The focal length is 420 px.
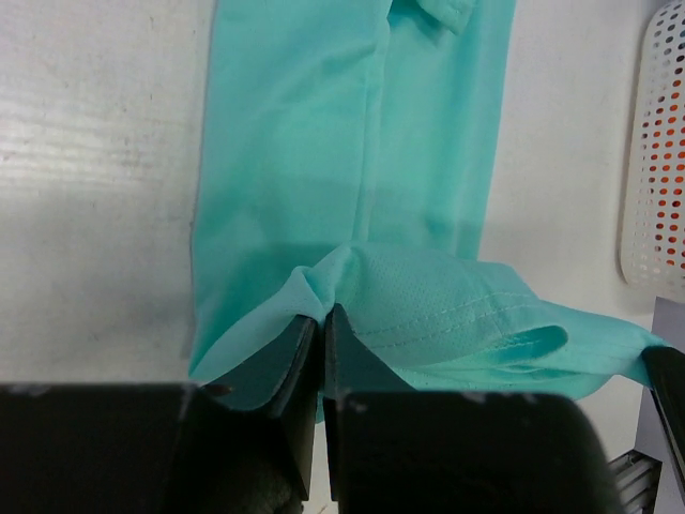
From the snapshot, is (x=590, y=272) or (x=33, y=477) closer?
(x=33, y=477)

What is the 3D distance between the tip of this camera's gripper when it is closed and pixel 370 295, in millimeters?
20

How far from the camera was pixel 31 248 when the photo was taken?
168 mm

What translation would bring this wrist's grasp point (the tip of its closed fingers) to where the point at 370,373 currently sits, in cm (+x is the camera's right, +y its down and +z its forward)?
(1.1, 0.5, -6.6)

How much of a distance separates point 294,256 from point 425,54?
0.151 meters

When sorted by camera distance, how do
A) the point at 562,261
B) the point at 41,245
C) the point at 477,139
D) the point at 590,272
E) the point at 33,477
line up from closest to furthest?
1. the point at 33,477
2. the point at 41,245
3. the point at 477,139
4. the point at 562,261
5. the point at 590,272

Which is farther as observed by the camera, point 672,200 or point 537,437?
point 672,200

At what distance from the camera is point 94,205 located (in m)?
0.179

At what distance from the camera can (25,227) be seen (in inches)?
6.55

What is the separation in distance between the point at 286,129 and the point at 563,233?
30.0 centimetres

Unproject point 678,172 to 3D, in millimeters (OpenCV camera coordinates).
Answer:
(321, -84, 395)

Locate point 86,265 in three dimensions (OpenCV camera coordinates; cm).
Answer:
(-10.9, 0.1, 18.0)

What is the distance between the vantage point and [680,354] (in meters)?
0.195

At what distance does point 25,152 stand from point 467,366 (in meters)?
0.200

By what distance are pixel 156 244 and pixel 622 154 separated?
1.535 feet

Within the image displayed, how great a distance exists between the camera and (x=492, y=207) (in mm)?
329

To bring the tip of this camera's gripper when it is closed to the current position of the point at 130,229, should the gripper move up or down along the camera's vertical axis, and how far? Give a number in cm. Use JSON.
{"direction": "up", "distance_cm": 3.2}

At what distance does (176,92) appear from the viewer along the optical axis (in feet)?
0.629

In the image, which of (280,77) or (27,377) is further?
(280,77)

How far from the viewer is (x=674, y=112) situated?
0.396 m

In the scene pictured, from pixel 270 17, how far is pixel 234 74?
34mm

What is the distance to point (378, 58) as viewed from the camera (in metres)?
0.229

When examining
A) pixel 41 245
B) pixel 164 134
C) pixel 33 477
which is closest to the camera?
pixel 33 477

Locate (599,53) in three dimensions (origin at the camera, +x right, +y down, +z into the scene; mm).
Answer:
(245, -197, 393)

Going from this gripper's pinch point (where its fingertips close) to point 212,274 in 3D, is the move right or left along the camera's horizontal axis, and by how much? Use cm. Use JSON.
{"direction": "left", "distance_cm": 5.8}

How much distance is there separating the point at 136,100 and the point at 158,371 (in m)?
0.125

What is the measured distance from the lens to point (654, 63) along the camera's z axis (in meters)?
0.415
